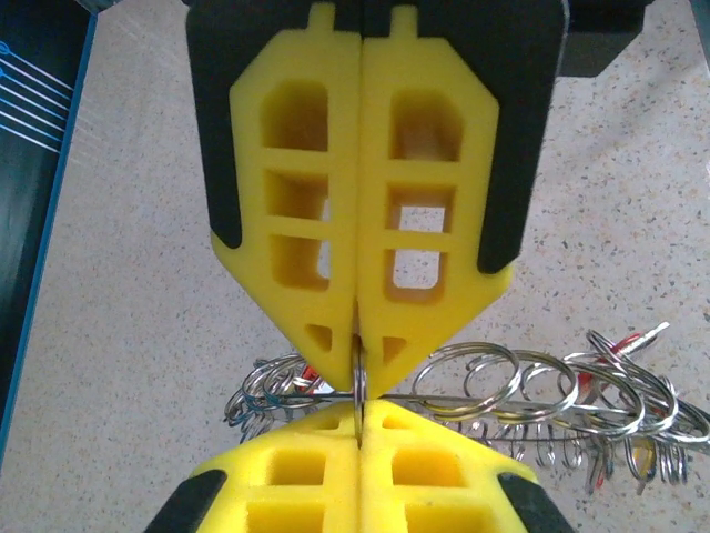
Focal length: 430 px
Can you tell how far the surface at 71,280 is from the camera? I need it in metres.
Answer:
Its depth is about 0.520 metres.
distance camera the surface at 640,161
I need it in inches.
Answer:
Maybe 11.0 inches.
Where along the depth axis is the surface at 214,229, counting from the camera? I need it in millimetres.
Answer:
Looks like 72 millimetres.
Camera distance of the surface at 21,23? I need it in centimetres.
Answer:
It's about 61.1 centimetres away.
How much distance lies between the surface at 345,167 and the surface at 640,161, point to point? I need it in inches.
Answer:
Best guess: 11.4 inches.
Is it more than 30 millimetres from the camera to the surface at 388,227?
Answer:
yes
